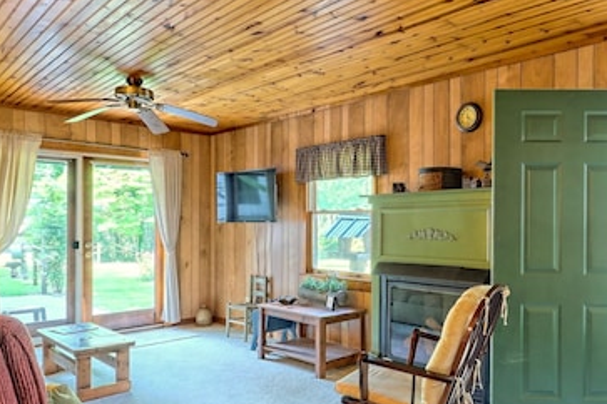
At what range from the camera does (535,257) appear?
2752 mm

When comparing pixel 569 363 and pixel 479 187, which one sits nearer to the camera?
pixel 569 363

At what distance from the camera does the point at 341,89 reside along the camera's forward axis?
174 inches

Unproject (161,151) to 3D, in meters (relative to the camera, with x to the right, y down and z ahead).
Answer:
(-1.68, -0.61, 6.18)

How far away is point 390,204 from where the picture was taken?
3.97 metres

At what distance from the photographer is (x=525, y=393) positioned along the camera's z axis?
273 cm

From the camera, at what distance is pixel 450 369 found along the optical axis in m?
2.13

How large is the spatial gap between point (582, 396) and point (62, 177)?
5469mm

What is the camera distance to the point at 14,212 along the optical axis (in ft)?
17.2

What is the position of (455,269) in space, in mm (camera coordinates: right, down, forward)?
(1111, 491, 3341)

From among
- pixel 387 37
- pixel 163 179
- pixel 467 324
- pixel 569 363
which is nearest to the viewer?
pixel 467 324

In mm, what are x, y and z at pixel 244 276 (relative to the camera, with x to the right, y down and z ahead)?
(-687, 933, 6072)

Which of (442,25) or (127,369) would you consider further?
(127,369)

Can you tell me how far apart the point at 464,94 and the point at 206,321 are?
13.9 ft

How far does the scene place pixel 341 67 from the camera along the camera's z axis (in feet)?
12.5

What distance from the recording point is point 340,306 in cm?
455

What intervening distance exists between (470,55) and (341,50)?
93 centimetres

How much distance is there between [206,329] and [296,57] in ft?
12.2

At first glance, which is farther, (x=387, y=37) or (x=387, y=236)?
(x=387, y=236)

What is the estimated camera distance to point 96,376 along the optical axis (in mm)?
4238

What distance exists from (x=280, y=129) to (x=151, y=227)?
2.08m

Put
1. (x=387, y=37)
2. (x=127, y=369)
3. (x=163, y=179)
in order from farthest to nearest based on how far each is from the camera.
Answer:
(x=163, y=179) → (x=127, y=369) → (x=387, y=37)

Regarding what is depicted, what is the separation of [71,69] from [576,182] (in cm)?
379
